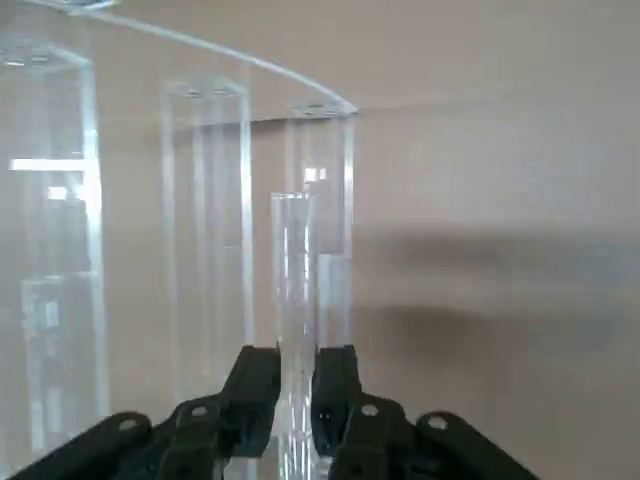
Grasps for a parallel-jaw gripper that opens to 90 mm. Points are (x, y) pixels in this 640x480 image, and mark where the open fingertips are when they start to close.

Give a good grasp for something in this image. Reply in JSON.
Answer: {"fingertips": [[317, 90], [317, 132]]}

